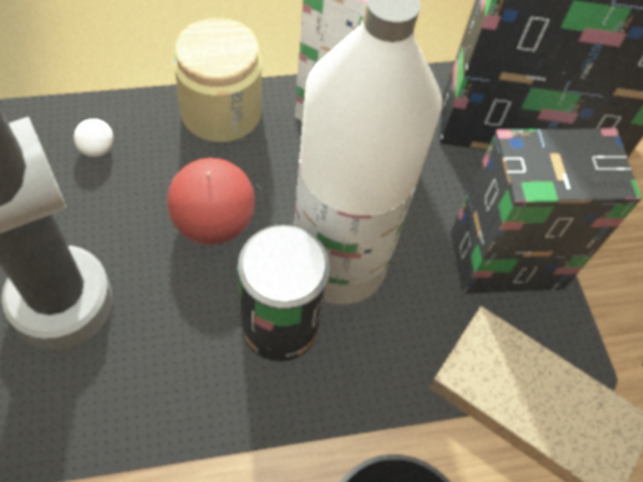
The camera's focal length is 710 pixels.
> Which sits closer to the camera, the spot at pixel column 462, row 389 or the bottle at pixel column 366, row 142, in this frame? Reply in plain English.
In the comparison between the spot at pixel column 462, row 389 and the bottle at pixel column 366, row 142, the closer to the camera is the bottle at pixel column 366, row 142.
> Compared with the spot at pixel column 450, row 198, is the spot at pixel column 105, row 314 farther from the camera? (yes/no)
No.
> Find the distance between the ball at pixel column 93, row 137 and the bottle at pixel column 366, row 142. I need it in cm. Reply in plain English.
The Euclidean distance from the ball at pixel column 93, row 137 to the bottle at pixel column 366, row 142 measures 33.8cm.
